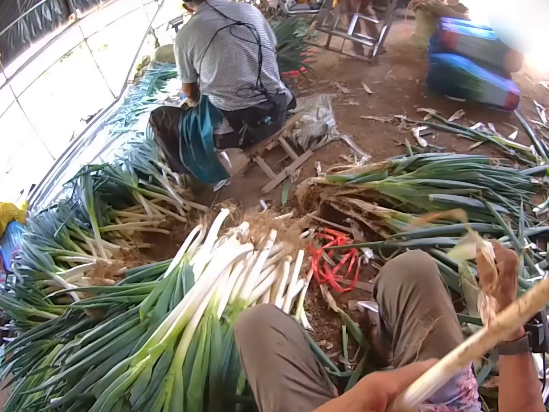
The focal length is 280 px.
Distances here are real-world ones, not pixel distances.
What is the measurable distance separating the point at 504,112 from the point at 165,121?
6.556 ft

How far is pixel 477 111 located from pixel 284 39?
4.274ft

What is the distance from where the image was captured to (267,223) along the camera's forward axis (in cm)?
91.8

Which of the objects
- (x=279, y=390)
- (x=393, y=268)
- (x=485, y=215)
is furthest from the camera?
(x=485, y=215)

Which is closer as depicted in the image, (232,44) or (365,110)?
(232,44)

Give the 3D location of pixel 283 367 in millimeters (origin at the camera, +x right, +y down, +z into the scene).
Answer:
(8, 280, 420)

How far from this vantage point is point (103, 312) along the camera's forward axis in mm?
779

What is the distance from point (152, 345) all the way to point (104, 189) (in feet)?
3.80

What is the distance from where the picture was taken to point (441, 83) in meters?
1.37

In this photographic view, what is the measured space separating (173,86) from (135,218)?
167.9cm

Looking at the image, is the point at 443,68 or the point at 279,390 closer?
the point at 279,390

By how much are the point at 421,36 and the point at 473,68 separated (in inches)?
47.58

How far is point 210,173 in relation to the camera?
1.15 meters

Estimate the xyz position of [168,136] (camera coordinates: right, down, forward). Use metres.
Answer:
(-0.479, -0.311, 1.134)

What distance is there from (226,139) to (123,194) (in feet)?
2.58

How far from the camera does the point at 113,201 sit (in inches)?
54.24

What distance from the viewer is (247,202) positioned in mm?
1250

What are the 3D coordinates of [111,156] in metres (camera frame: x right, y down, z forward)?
(-1.279, -0.395, 1.833)

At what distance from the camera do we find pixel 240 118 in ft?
3.13

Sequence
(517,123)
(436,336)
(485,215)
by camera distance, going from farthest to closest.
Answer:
(517,123), (485,215), (436,336)

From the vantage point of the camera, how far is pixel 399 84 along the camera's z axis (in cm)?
160.5

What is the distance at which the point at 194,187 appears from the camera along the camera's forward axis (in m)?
1.39

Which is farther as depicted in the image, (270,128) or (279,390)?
(270,128)
